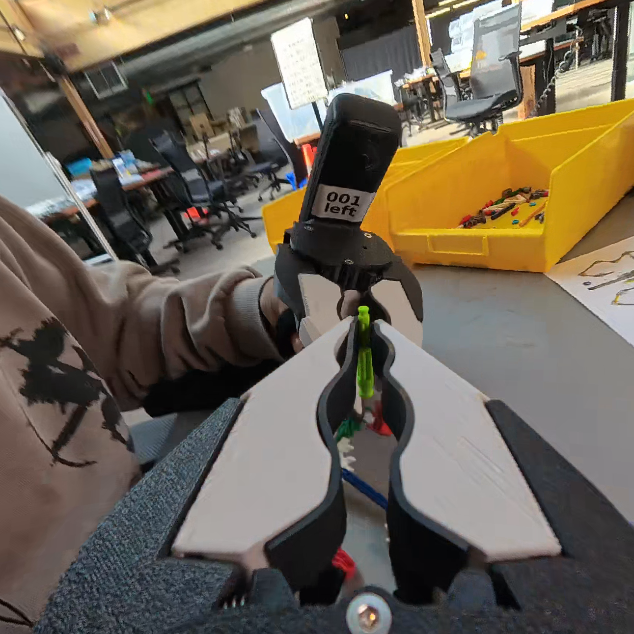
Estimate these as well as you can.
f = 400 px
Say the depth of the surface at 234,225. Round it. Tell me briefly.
4.6 m, roughly.
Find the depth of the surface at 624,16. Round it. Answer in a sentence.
It's 2.5 m away.
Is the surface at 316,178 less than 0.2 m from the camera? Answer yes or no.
No
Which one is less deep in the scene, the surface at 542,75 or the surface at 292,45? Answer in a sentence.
It's the surface at 292,45.
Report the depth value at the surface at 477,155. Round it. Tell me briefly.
Around 0.6 m.
